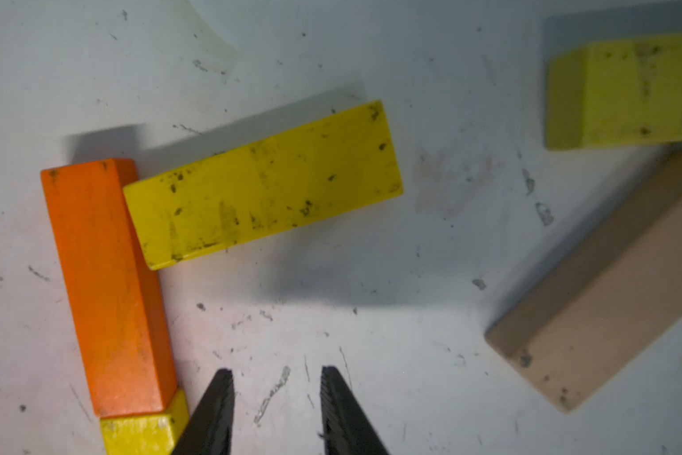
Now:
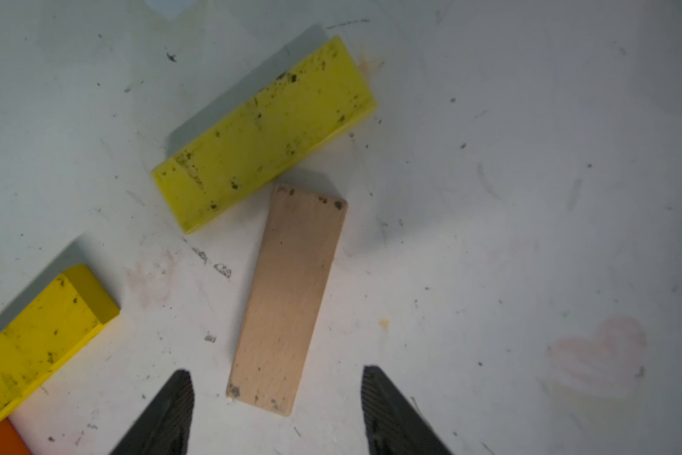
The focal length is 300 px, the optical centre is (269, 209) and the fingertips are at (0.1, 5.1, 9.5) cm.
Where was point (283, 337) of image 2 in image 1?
[625, 326]
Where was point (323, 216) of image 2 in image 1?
out of view
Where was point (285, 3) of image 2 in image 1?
out of view
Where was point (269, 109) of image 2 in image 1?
out of view
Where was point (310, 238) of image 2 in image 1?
out of view
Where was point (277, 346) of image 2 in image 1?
[611, 332]
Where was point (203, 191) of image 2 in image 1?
[644, 106]
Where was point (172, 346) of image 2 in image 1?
[426, 271]
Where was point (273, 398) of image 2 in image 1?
[566, 387]
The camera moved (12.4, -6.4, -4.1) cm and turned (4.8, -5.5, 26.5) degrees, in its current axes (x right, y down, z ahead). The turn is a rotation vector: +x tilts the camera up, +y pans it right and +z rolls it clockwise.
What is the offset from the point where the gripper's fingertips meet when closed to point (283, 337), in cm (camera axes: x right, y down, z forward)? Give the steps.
Same point in image 1: (625, 326)
Lens distortion: small
Corrected for the turn = (625, 326) rotated by (-4.8, 5.5, -26.5) degrees = (734, 165)
Disparity in x = 734 - 283 = 451 px
Pixels from centre = 734 - 269 = 465 px
Depth = (focal length · move right - pixels from centre · move ahead) / disparity = (300 · 12.4 - 465 · (-4.1)) / 451 = (3720 - (-1906.5)) / 451 = 5626.5 / 451 = 12.5 cm
Right of the camera ≈ 0.6 cm
Down from the camera ≈ 5.0 cm
From the fingertips = (right, down, depth) - fingertips = (0.6, 5.0, 12.5) - (0.1, 5.1, 9.5) = (0.5, -0.1, 3.0) cm
Between the fingers? no
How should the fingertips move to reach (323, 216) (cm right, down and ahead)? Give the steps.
Same point in image 1: out of view, so can't triangulate
Estimated depth ≈ 12.0 cm
Right of the camera = (x - centre x) · depth / focal length = (323 - 269) · 12.0 / 300 = 2.2 cm
Down from the camera = (y - centre y) · depth / focal length = (216 - 209) · 12.0 / 300 = 0.3 cm
From the fingertips = (right, down, depth) - fingertips = (2.2, 0.3, 12.0) - (0.1, 5.1, 9.5) = (2.1, -4.8, 2.5) cm
Between the fingers? no
